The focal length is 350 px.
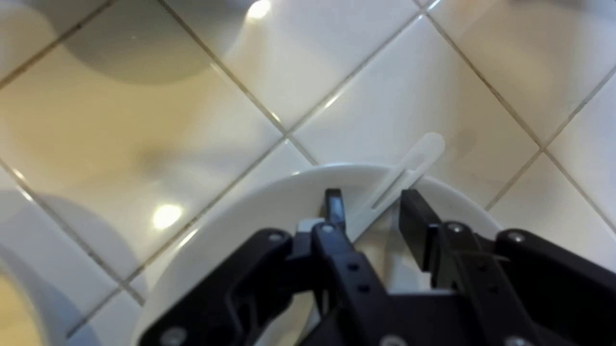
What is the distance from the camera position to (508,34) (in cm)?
22.3

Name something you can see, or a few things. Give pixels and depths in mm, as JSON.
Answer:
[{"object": "flat white plate", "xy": [260, 204], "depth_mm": 163}, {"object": "white plastic spoon", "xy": [430, 146], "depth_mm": 209}]

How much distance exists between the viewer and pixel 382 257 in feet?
0.608

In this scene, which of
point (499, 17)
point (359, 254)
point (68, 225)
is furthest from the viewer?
point (499, 17)

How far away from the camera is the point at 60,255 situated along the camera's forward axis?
6.78 inches

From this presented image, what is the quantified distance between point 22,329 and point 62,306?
0.020 m

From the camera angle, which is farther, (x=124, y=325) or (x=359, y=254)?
(x=124, y=325)

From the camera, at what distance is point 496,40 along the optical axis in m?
0.221

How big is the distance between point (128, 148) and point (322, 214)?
0.342ft

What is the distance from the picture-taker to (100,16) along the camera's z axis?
0.182 metres

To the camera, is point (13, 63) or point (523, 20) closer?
point (13, 63)

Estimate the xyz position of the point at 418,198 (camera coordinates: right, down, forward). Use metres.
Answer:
(0.048, 0.011, 0.155)

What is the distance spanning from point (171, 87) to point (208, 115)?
24 millimetres

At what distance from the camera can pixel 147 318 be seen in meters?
0.151

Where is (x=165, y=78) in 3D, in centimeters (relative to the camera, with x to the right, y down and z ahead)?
(-7.5, -5.0, 18.6)

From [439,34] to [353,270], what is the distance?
176 mm

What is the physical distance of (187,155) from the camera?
18.5cm

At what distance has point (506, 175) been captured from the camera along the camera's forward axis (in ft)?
0.711
